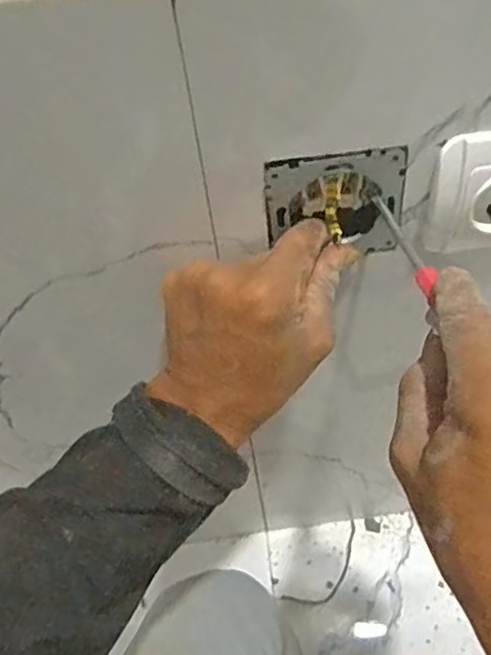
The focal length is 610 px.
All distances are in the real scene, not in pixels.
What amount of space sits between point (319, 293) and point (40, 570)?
195 millimetres

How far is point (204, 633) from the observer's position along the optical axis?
509 millimetres

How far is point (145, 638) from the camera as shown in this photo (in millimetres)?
521

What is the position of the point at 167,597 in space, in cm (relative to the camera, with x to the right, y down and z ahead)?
(-7.0, 24.3, 55.2)

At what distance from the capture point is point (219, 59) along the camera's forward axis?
0.446 meters

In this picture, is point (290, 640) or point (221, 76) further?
point (290, 640)

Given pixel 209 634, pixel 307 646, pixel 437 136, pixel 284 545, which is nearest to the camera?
pixel 437 136

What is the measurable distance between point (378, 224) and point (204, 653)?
0.376 metres

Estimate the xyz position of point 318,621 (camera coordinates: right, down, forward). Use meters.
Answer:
(0.076, 0.306, 0.633)

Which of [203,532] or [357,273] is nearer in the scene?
[357,273]

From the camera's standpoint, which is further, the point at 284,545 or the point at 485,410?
the point at 284,545

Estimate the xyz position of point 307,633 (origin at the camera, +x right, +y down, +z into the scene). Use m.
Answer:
(0.065, 0.316, 0.626)

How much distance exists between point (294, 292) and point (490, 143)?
0.122 metres

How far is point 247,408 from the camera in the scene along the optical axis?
1.030ft

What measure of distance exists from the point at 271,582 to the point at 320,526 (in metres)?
0.082

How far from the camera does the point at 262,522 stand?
2.293 feet

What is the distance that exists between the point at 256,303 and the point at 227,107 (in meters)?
0.250

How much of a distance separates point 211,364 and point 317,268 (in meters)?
0.080

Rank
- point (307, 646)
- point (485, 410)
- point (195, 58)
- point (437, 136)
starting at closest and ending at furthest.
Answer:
1. point (485, 410)
2. point (437, 136)
3. point (195, 58)
4. point (307, 646)

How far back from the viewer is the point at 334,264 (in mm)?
333

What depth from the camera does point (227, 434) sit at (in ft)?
1.046

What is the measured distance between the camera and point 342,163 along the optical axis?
298mm

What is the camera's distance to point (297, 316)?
11.89 inches
